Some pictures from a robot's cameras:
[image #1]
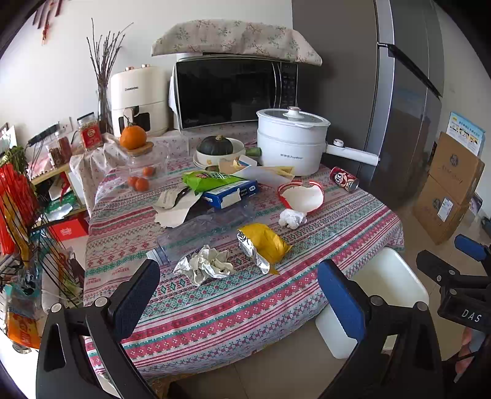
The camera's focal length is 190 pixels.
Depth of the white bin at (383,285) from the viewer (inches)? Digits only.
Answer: 15.9
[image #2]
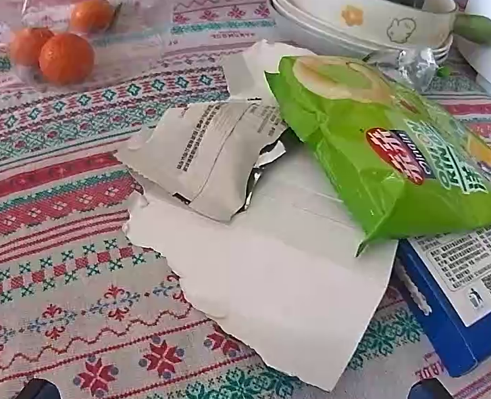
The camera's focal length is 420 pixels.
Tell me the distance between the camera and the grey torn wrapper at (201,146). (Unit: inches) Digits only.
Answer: 7.8
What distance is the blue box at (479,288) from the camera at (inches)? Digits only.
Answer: 6.6
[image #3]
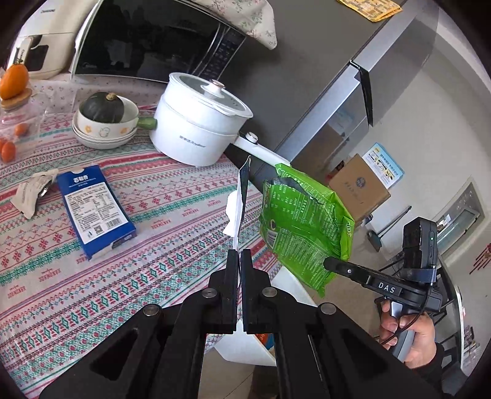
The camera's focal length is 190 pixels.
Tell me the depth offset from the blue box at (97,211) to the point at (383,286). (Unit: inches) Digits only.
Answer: -2.8
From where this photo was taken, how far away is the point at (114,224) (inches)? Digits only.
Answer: 8.9
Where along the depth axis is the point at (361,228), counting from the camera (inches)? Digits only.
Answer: 88.5
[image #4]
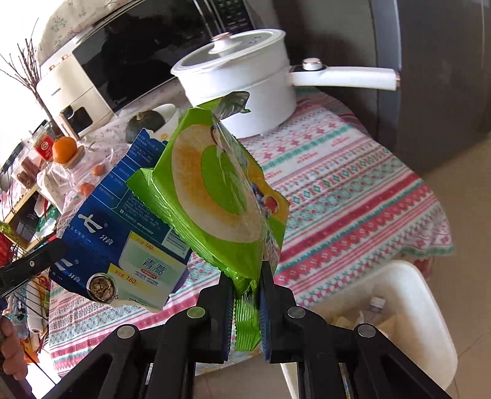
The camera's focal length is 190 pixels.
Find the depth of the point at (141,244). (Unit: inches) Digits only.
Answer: 7.0
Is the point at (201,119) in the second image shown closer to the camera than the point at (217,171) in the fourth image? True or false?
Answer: false
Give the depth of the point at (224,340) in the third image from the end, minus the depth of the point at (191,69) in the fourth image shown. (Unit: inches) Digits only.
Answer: -5.8
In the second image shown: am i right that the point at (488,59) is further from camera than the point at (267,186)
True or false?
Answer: true
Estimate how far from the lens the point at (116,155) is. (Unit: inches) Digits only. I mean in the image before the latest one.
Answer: 13.1
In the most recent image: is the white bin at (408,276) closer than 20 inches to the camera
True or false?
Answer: true
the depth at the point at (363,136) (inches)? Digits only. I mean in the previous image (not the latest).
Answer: 41.3
